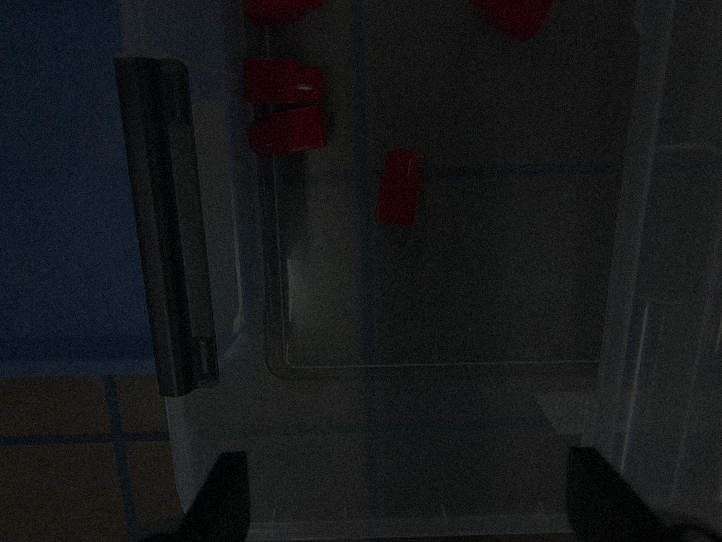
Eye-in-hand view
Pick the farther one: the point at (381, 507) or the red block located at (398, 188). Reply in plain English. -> I think the point at (381, 507).
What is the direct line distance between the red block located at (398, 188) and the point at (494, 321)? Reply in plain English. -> I get 15.6 centimetres.
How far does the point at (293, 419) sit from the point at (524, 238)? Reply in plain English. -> I get 26.9 centimetres.
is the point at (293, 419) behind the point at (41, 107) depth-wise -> Yes
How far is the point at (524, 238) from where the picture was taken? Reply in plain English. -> It's about 45.6 centimetres away.
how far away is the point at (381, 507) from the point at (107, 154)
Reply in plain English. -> Just about 41.6 centimetres.
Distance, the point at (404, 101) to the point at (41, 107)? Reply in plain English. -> Best guess: 28.9 centimetres.
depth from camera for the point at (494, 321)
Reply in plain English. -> Close to 47.6 centimetres.
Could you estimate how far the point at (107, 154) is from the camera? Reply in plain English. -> Estimated at 43.0 centimetres.
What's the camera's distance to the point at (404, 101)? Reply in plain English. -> 42.1 centimetres from the camera.
